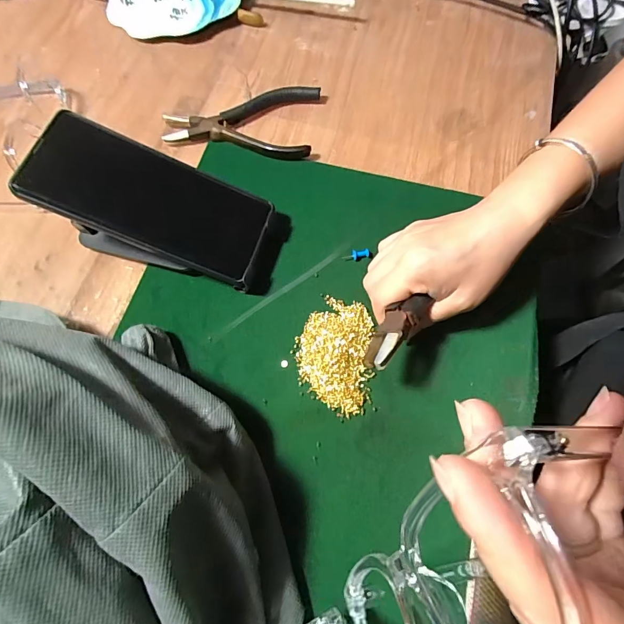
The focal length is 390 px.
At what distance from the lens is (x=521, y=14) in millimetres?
408

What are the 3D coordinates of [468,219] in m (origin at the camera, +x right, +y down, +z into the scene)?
(0.103, -0.061, 0.253)

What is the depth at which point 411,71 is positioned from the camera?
0.400 m

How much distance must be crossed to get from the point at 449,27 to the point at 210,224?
349 mm

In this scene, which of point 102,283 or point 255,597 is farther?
point 102,283

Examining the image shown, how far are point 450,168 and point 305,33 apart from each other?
234mm

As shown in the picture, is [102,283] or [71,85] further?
[71,85]

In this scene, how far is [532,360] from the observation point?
275 millimetres

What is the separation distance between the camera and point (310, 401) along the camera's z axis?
28.0cm

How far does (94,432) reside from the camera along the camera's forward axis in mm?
173

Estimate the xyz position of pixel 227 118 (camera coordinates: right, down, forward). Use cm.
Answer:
(-7.9, -18.1, 37.2)

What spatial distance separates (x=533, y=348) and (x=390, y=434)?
0.409 feet

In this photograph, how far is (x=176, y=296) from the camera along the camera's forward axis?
12.47 inches

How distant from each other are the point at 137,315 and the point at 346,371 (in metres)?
0.172

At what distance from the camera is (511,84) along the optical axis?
0.387 meters

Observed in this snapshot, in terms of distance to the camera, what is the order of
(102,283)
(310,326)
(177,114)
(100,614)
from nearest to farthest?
(100,614)
(310,326)
(102,283)
(177,114)

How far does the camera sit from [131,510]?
16.4 cm

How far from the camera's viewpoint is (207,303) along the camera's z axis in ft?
1.020

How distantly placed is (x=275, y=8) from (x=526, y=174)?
1.157 feet

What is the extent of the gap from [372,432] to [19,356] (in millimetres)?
207

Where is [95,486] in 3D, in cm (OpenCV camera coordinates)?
(-8.9, 7.2, 16.2)

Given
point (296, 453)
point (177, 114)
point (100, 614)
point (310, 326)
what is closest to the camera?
point (100, 614)

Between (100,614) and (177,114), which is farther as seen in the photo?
(177,114)
